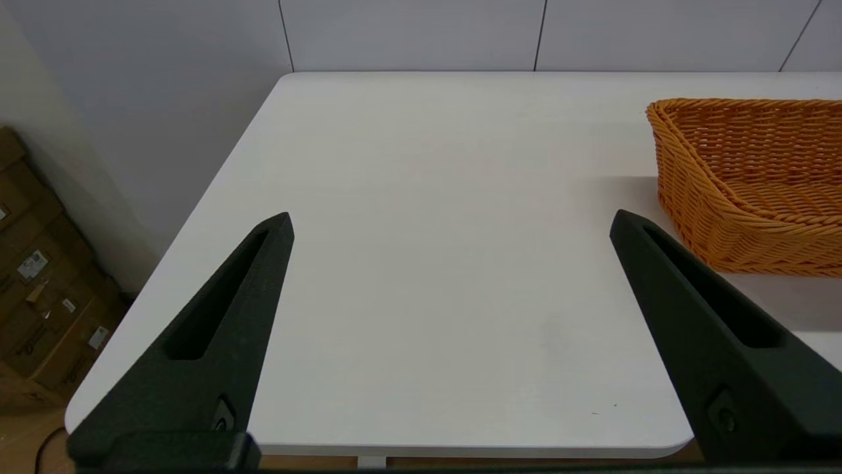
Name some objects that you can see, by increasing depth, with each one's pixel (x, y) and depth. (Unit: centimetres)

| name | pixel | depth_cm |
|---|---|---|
| brown wicker basket | [749, 185] | 44.5 |
| brown cardboard box | [11, 151] | 83.5 |
| brown cardboard box | [20, 189] | 85.8 |
| brown cardboard box | [22, 232] | 86.3 |
| brown cardboard box | [39, 274] | 90.0 |

